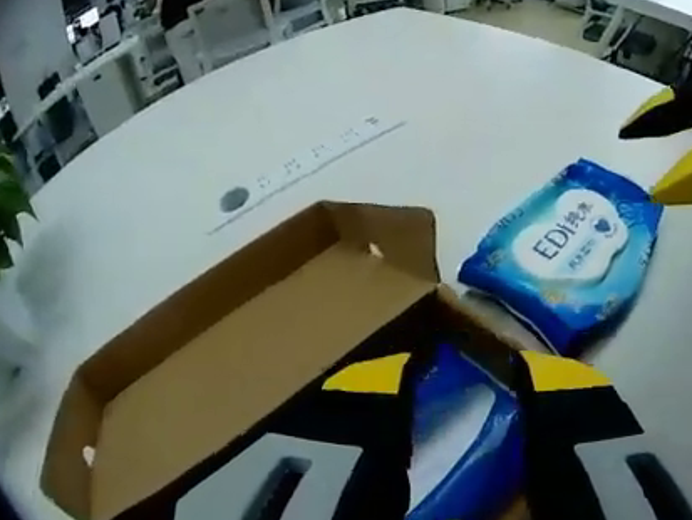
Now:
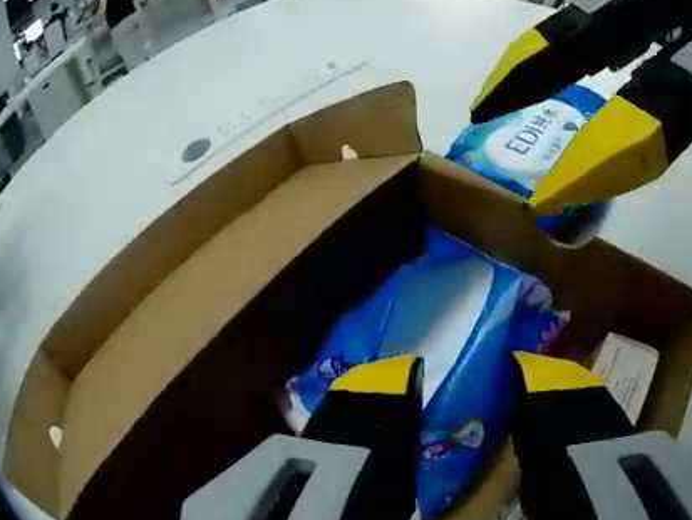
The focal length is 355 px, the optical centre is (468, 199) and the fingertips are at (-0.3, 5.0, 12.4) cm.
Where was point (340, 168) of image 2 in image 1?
[368, 264]
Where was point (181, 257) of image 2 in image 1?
[213, 319]
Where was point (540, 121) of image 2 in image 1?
[572, 218]
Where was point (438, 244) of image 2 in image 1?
[447, 360]
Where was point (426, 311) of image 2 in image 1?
[429, 419]
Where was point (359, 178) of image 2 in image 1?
[380, 294]
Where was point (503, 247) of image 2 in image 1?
[506, 377]
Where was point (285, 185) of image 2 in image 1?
[319, 258]
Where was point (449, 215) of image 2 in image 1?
[460, 339]
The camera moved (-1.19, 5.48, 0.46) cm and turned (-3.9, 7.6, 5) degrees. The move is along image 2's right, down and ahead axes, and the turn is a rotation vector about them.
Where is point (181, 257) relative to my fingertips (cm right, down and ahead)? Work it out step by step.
Same point in image 1: (213, 319)
Lens distortion: too large to triangulate
Depth ~ 19.2 cm
Right of the camera ~ -20.7 cm
Down from the camera ~ 4.2 cm
From the fingertips = (right, down, depth) - fingertips = (-20.7, 4.2, 19.2) - (-0.3, 5.0, 12.4) = (-20.4, -0.8, 6.8) cm
If I closed now, would that point be between the fingertips? no
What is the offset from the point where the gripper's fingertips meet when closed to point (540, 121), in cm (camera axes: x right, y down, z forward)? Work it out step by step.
Same point in image 1: (572, 218)
Lens distortion: small
With the camera's turn undone = (572, 218) rotated by (3.9, -7.6, -5) degrees = (523, 187)
Disparity in y = 187 - 121 = 66 px
Pixels from centre = 187 - 199 = -12 px
Depth = (focal length * move down - pixels from centre * move ahead) / disparity = (355 * 5.48 - (-12) * 0.46) / 66 = (1945.4 - (-5.52)) / 66 = 1950.92 / 66 = 29.6 cm
Right of the camera ~ 6.2 cm
Down from the camera ~ -6.7 cm
From the fingertips = (right, down, depth) - fingertips = (6.2, -6.7, 29.6) - (-0.3, 5.0, 12.4) = (6.5, -11.7, 17.2) cm
If I closed now, would that point be between the fingertips? no
